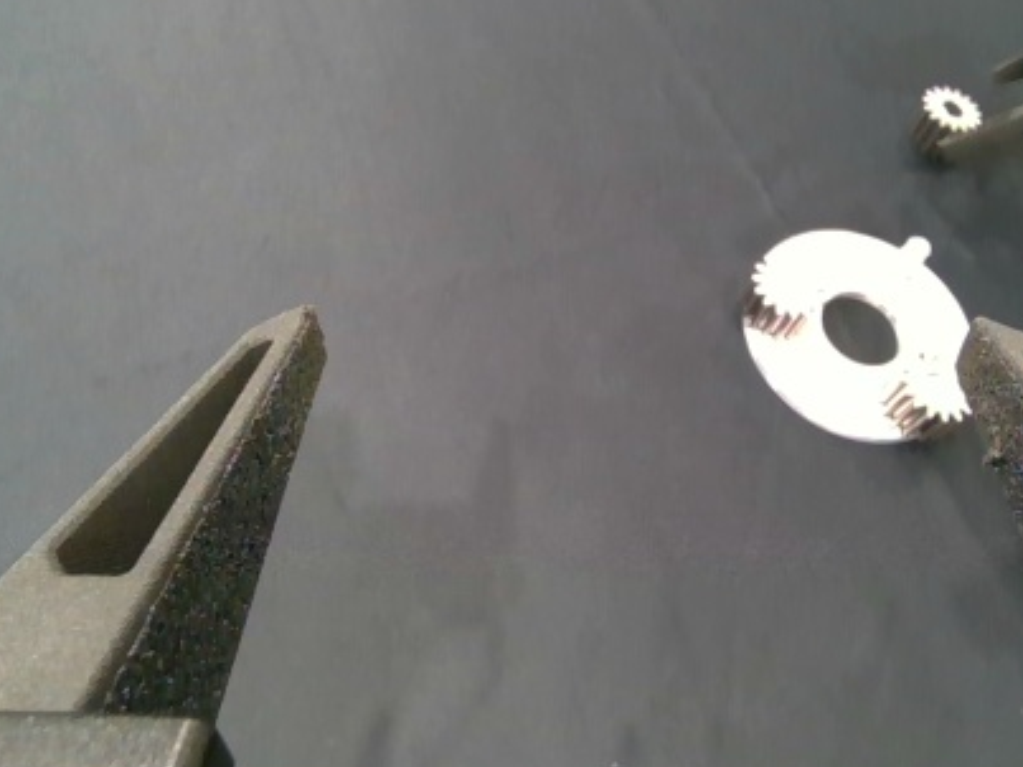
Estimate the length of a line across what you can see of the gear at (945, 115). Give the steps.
Physical size ~ 4.5 cm
Endpoints: (915, 142), (967, 97)
Size in the image = sqrt((967 - 915)**2 + (142 - 97)**2) = 69 px
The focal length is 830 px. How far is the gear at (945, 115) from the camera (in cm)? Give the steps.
Depth = focal length * physical size / size in the image = 830 * 4.5 / 69 = 54.1 cm
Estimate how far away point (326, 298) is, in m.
0.442
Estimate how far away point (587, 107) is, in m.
0.542
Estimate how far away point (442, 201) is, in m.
0.486
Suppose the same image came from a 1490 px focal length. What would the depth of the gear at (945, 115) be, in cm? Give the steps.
Depth = focal length * physical size / size in the image = 1490 * 4.5 / 69 = 97.2 cm
